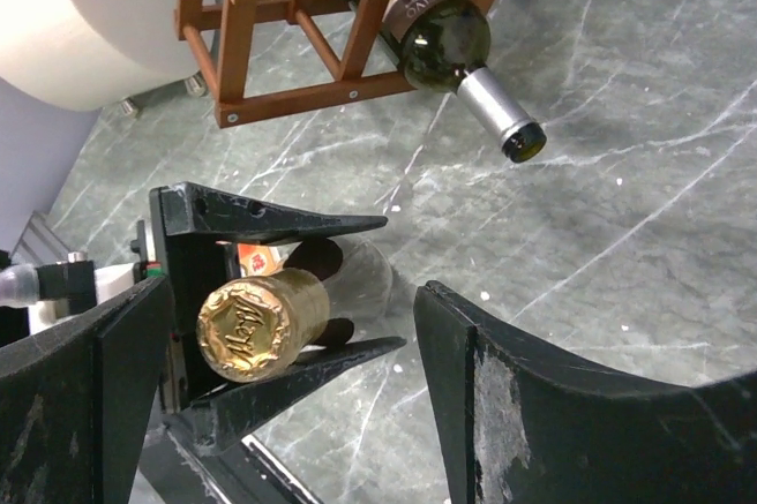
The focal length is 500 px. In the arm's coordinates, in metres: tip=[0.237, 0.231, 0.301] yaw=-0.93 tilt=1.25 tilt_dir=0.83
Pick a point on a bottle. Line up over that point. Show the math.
Bottle: at (434, 35)
Going straight down, the gripper lands at: (496, 356)
Error right in the image ~ 0.002 m
Error up in the image ~ 0.224 m
Image right, in the arm's axes = (cos(yaw), sin(yaw)) = (cos(-0.93), sin(-0.93)) = (0.598, -0.802)
Image up, in the arm's axes = (-sin(yaw), cos(yaw)) = (0.802, 0.598)
Move = error right * image right + error up * image up = 0.002 * (0.598, -0.802) + 0.224 * (0.802, 0.598) = (0.181, 0.132) m
Target = tip + move = (0.237, 0.231) + (0.181, 0.132) = (0.418, 0.363) m
Length of the move = sqrt(0.181**2 + 0.132**2) = 0.224 m
Lined up already (within 0.02 m)? 0.224 >= 0.02, so no
